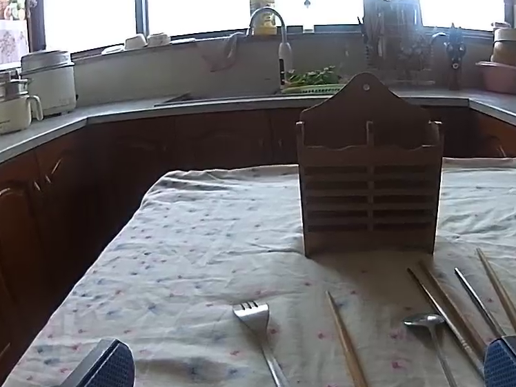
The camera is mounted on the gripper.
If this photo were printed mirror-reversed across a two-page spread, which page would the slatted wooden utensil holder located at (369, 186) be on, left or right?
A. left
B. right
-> A.
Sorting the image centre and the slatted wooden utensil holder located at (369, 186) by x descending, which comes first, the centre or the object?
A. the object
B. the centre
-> A.
